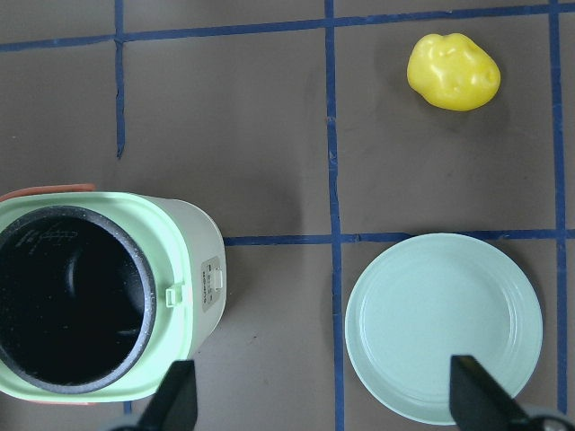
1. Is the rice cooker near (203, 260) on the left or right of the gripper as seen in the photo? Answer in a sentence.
I'd say left.
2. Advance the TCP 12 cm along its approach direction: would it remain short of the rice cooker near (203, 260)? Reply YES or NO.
YES
